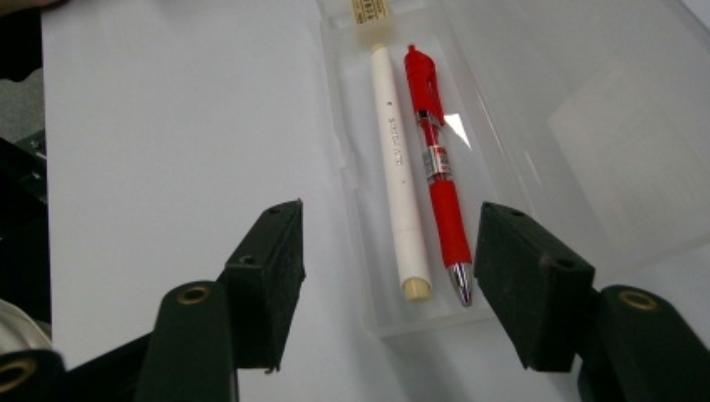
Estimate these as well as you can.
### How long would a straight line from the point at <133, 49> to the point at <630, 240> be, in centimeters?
32.5

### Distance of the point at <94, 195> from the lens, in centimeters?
21.3

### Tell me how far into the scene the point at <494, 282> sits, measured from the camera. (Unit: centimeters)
9.0

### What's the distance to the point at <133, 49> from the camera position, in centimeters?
27.3

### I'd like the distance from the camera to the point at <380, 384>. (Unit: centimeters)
14.2

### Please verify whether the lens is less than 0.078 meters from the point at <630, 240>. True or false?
False.

